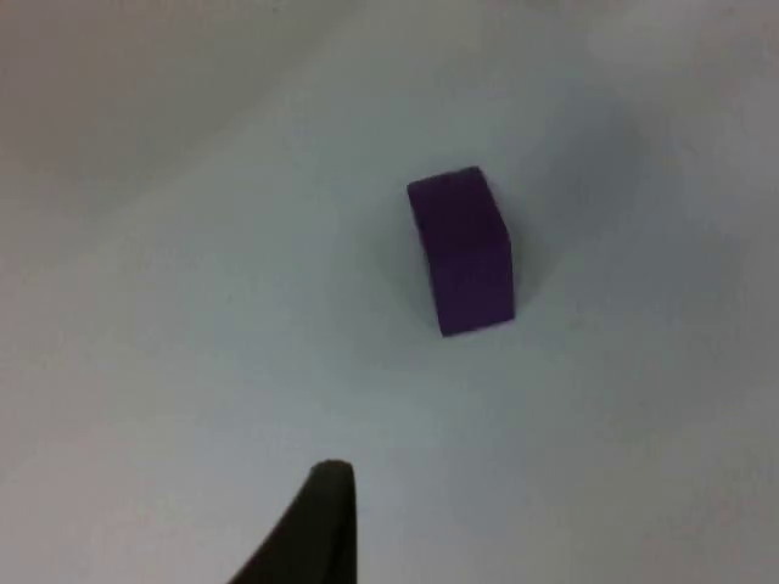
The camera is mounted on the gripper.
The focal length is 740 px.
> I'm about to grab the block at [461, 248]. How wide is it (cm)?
~2.8cm
